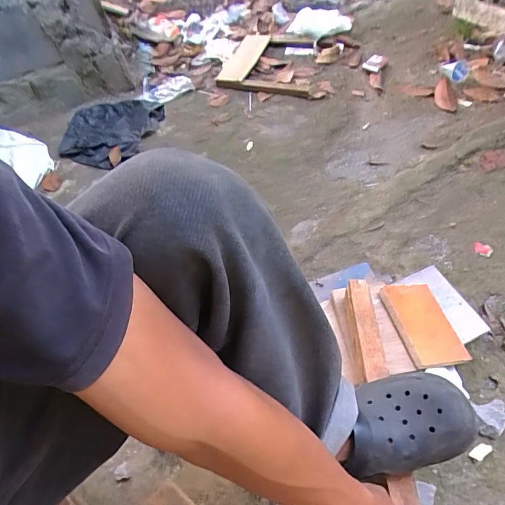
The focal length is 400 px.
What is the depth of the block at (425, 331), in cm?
76.1
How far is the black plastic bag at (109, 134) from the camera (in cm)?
133.8
